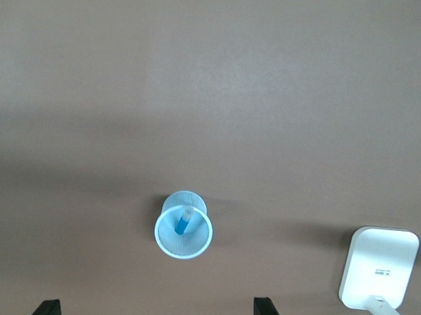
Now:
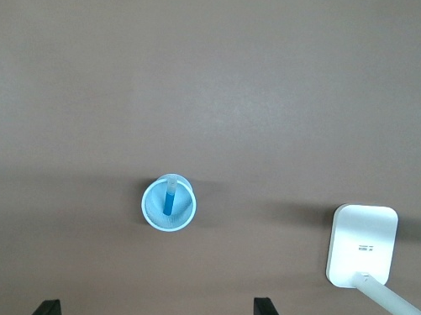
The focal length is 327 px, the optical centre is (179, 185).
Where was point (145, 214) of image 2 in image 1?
[158, 240]
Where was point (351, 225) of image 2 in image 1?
[369, 250]
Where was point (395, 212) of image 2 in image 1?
[416, 238]
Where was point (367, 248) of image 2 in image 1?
[384, 272]
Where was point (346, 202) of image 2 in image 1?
[366, 224]
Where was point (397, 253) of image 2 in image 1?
[414, 276]
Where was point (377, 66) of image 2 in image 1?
[415, 83]
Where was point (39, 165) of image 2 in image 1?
[43, 178]
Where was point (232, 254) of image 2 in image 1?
[244, 272]
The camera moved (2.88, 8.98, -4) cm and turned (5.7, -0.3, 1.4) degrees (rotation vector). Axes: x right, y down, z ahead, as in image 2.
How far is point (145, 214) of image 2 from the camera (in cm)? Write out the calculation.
Same point in image 1: (158, 240)
Lens distortion: small
Without the rotation = (158, 240) rotated by (-5.7, 0.3, -1.4) degrees = (161, 275)
Disparity in y = 275 - 214 = 61 px
Pixels from centre = 275 - 185 = 90 px
Depth = (focal length * move down - pixels from centre * move ahead) / disparity = (327 * 8.98 - 90 * (-4)) / 61 = (2936.46 - (-360)) / 61 = 3296.46 / 61 = 54.0 cm
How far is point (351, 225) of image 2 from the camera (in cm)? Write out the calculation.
Same point in image 1: (369, 250)
Lens distortion: small
Without the rotation = (369, 250) rotated by (-5.7, 0.3, -1.4) degrees = (378, 280)
Disparity in y = 280 - 225 = 55 px
Pixels from centre = 280 - 185 = 95 px
Depth = (focal length * move down - pixels from centre * move ahead) / disparity = (327 * 8.98 - 95 * (-4)) / 55 = (2936.46 - (-380)) / 55 = 3316.46 / 55 = 60.3 cm
